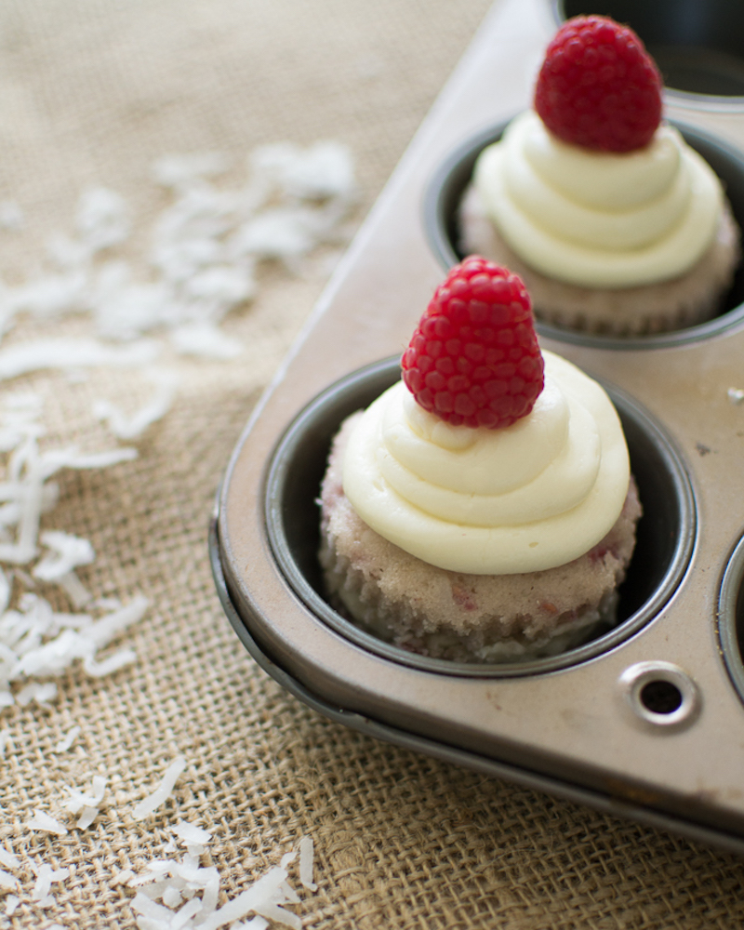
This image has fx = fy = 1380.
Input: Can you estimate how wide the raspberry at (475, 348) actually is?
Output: 0.8 in
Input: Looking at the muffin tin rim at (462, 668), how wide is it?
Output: 2.7 in
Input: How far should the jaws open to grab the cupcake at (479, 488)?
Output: 2.0 in
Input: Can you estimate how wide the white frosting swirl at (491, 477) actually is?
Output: 1.8 in
